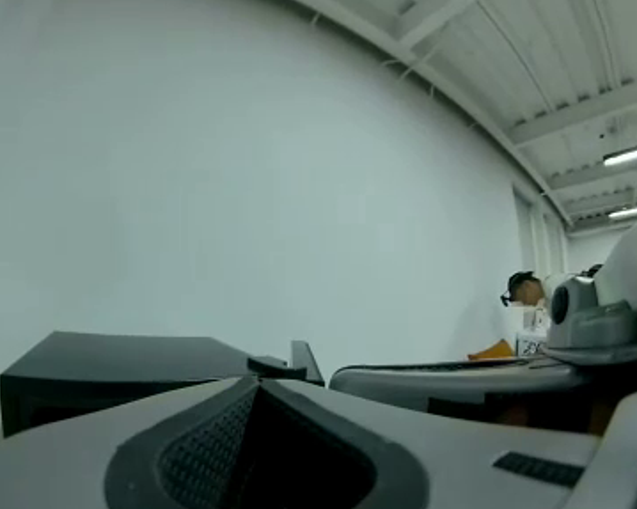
Along the camera's optical axis, how much farther is the spot at pixel (471, 313) than the spot at pixel (242, 247)? I need it in centimeters.
Answer: 87.6 centimeters
distance camera the spot at pixel (472, 187)
I need it in centimeters.
Answer: 204.7 centimeters
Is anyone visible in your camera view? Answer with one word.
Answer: Yes
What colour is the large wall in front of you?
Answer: The wall is white.
What is the distance between the camera and the spot at pixel (117, 112)? I need it in centimeters.
Answer: 67.8 centimeters
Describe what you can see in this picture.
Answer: Grey and black robot parts fill the bottom of the view in front of a large plain wall, with a person in a dark cap at the right beneath a ceiling with beams and strip lights.
Please report the distance between the lens and the spot located at (112, 368). I need it in centimeters.
Answer: 25.6 centimeters
